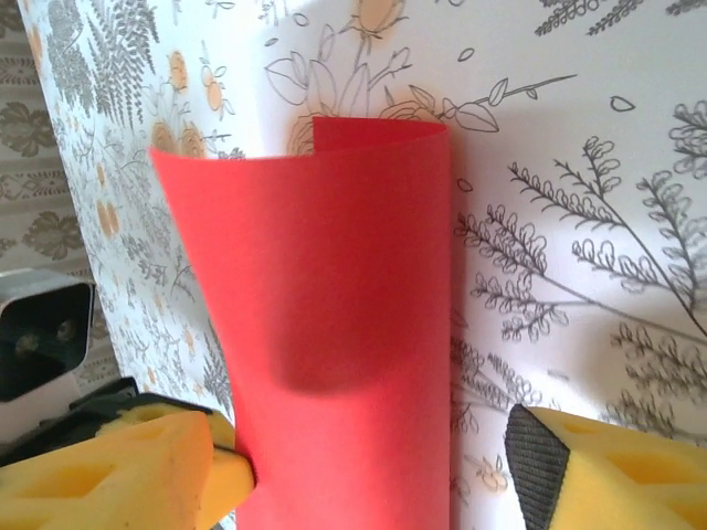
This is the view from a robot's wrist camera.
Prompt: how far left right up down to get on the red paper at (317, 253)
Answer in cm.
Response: Left: 0.9 cm, up: 3.7 cm.

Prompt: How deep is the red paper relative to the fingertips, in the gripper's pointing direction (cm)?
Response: 1.1 cm.

